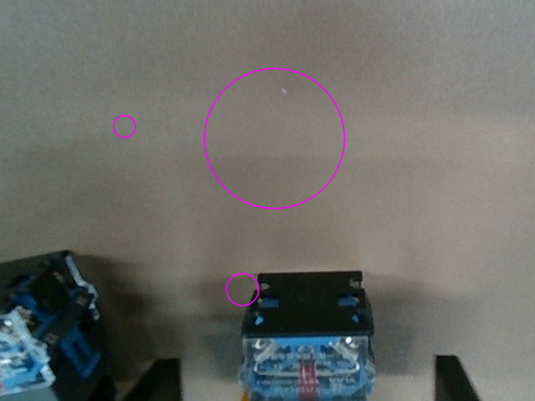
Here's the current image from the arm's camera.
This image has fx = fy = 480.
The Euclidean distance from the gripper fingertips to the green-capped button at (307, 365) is 3.9 cm.
